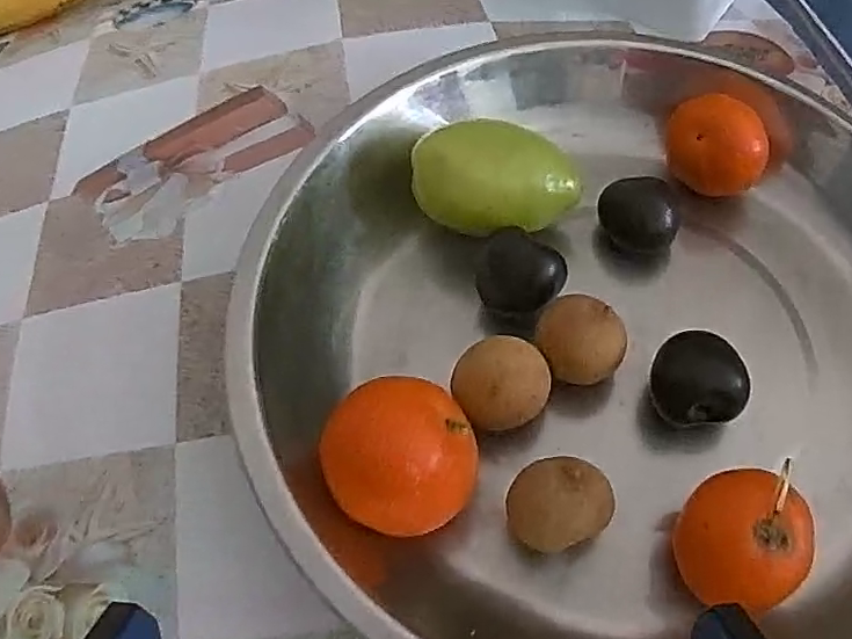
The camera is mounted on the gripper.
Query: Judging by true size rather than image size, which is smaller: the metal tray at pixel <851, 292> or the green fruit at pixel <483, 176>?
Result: green fruit
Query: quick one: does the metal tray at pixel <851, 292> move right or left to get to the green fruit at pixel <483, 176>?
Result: left
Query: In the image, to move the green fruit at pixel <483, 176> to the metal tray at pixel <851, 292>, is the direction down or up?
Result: down
